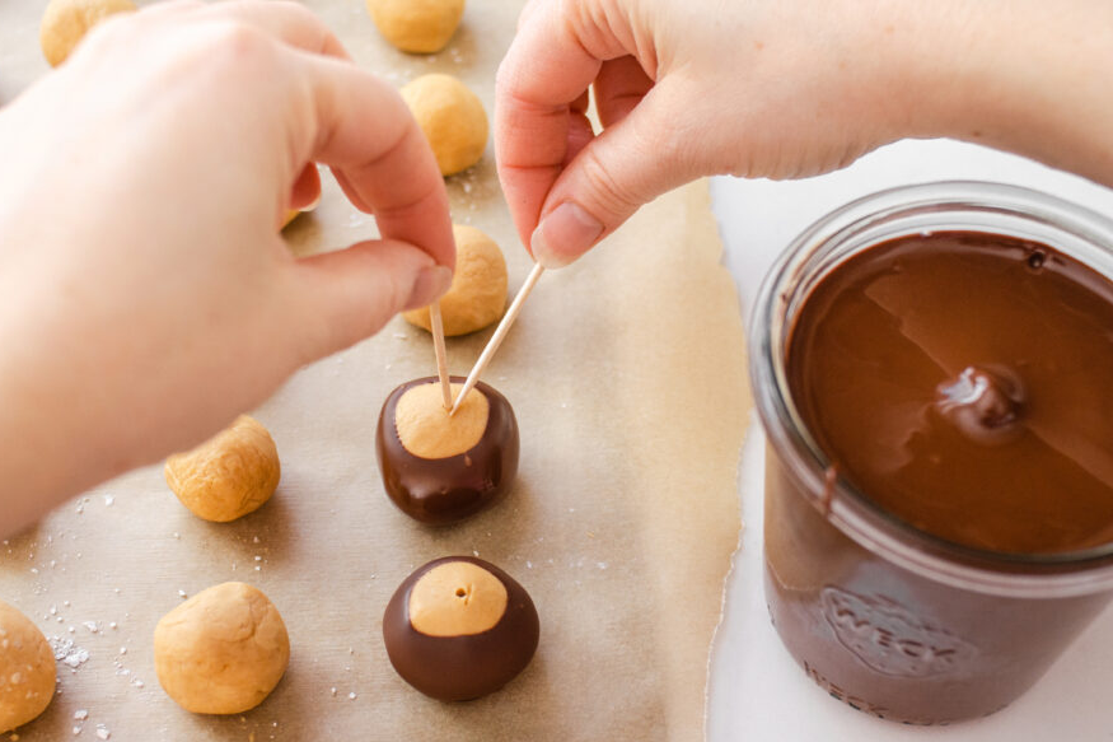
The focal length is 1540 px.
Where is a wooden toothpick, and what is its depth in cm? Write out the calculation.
Position in the image: (499, 335)
Edges: (450, 415), (542, 264)
Size in pixels = √((542 − 450)² + (415 − 264)²) = 177 px
Actual size ≈ 3.6 cm
Distance = focal length × actual size ÷ size in pixels = 1540 × 3.6 ÷ 177 = 31.3 cm
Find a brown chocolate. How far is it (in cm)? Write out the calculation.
Position in the image: (462, 651)
Edges: (387, 651), (538, 634)
Size in pixels = √((538 − 387)² + (651 − 634)²) = 152 px
Actual size ≈ 3.0 cm
Distance = focal length × actual size ÷ size in pixels = 1540 × 3.0 ÷ 152 = 30.4 cm
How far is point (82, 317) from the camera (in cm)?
21.0
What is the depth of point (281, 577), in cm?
33.3
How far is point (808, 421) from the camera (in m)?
0.259
